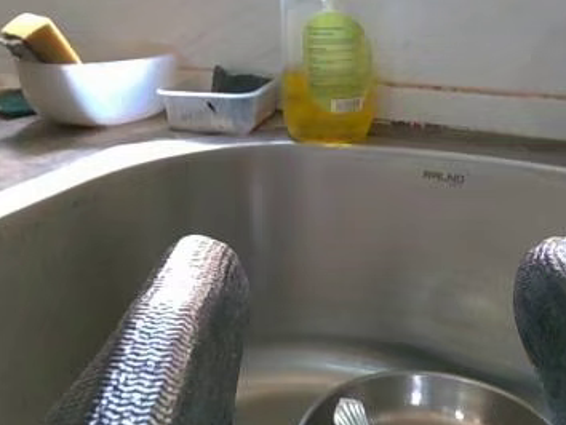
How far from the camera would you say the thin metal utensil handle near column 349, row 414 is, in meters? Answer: 0.371 m
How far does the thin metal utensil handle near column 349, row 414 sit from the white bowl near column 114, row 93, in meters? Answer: 0.314 m
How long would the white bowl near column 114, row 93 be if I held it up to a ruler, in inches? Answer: 4.7 in
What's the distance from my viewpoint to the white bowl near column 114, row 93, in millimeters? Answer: 515 mm
